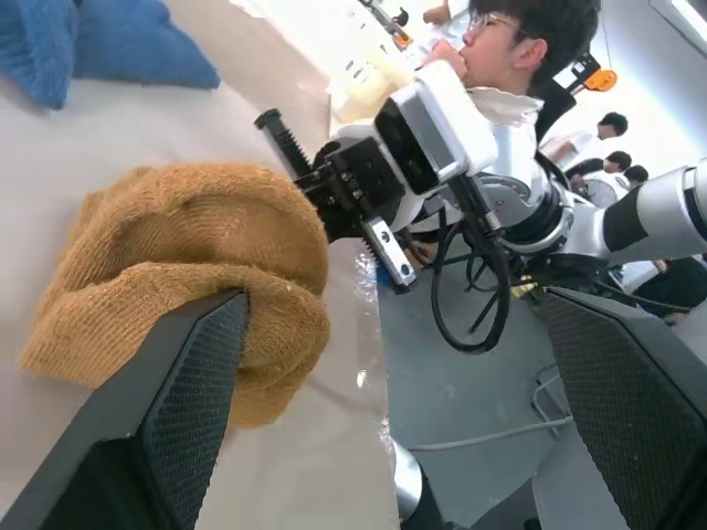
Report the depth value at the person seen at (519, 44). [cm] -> 87.3cm or so.
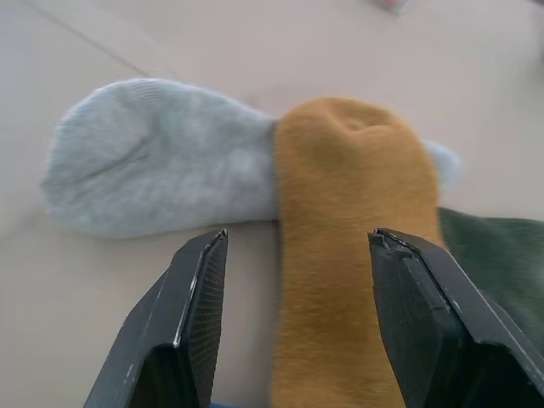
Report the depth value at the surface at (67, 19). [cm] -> 20.4cm or so.
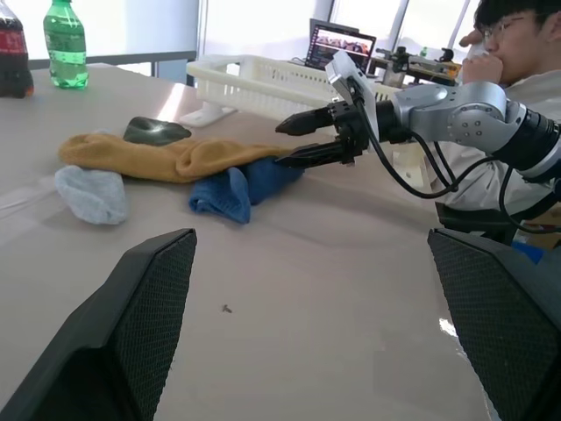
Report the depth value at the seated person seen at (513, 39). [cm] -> 78.7cm or so.
